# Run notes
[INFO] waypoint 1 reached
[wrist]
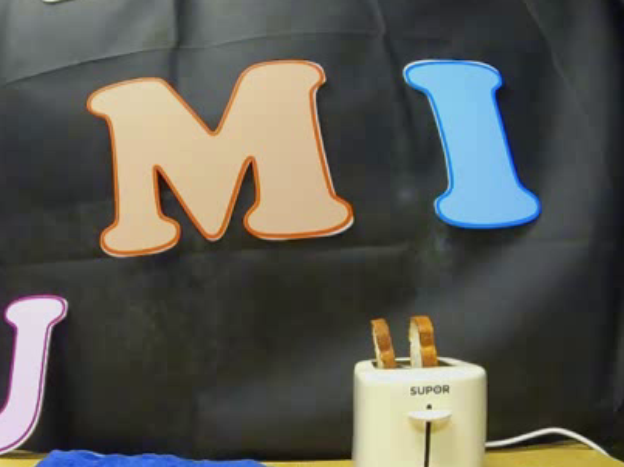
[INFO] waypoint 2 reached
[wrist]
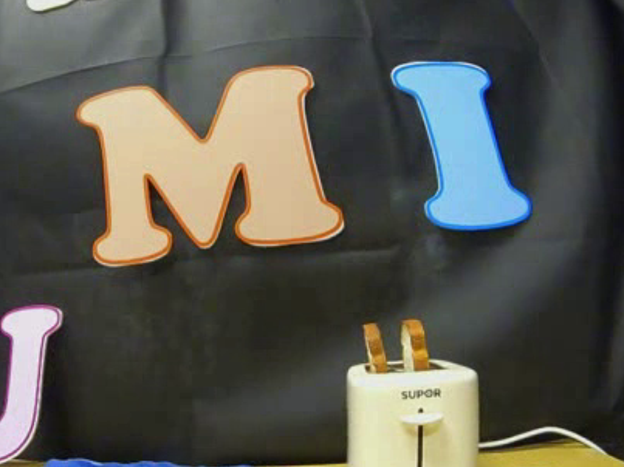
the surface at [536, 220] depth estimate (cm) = 69
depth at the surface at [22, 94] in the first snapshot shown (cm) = 82
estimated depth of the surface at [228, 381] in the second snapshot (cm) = 70
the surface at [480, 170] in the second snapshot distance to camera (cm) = 71
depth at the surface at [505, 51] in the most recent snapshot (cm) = 77
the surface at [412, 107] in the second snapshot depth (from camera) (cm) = 75
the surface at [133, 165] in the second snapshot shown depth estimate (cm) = 76
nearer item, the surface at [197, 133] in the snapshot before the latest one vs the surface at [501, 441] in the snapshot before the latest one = surface at [501, 441] in the snapshot before the latest one
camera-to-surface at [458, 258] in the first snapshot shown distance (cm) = 69
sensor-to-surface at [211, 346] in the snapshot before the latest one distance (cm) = 70
